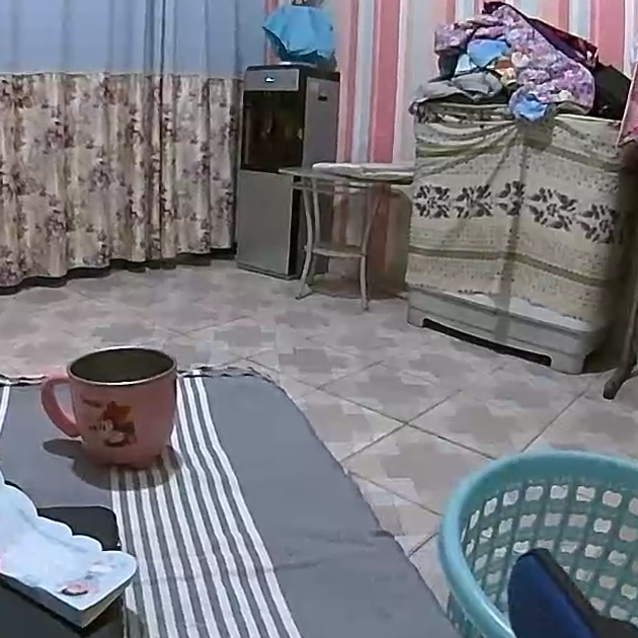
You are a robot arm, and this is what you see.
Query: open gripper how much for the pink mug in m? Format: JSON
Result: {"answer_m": 0.07}
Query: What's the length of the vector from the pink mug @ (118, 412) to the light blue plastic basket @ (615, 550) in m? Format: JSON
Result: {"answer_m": 0.39}
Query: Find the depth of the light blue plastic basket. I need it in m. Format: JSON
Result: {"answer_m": 0.42}
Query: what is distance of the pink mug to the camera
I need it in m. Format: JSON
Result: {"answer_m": 0.41}
